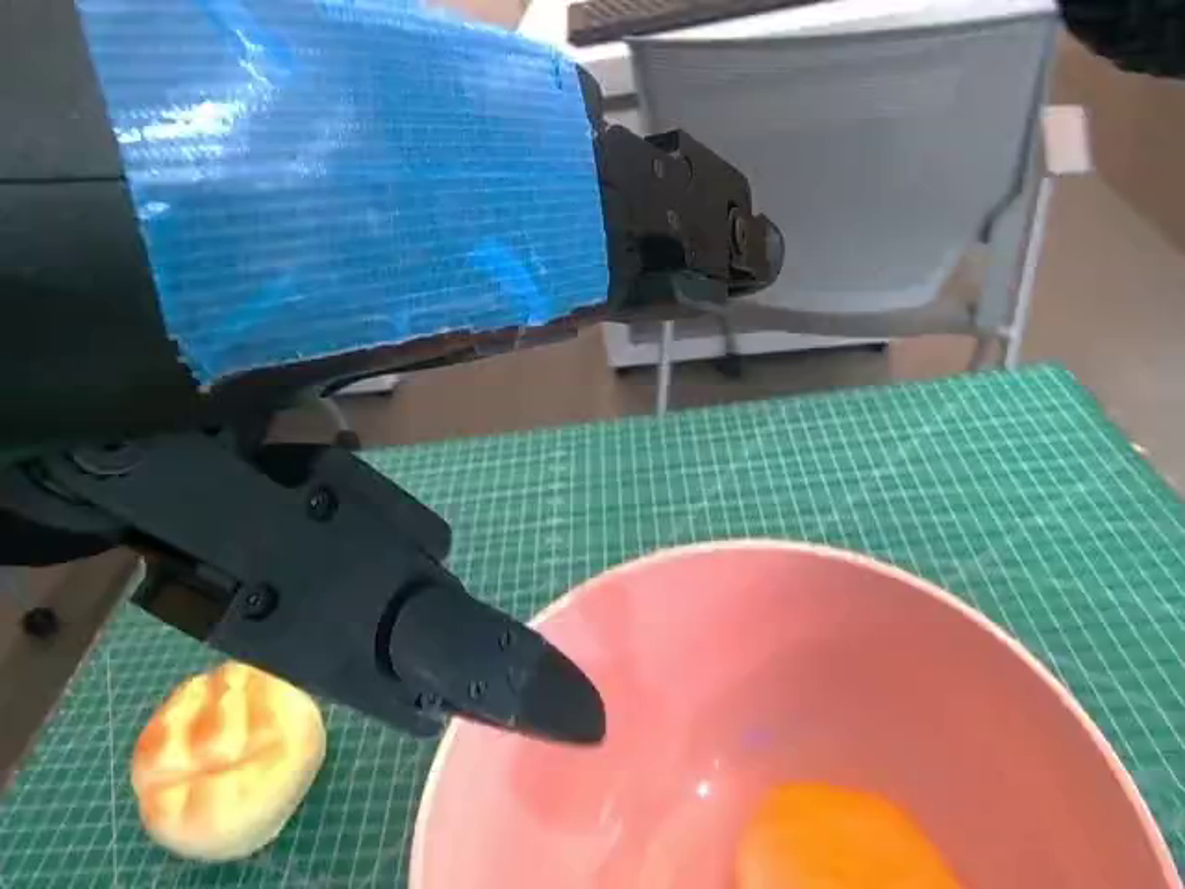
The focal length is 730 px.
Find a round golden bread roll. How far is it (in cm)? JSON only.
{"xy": [228, 758], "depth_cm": 29.1}
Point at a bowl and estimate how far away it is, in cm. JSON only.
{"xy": [754, 665], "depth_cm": 27.5}
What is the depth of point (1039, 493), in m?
0.385
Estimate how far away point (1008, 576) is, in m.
0.349
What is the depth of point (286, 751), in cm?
30.2
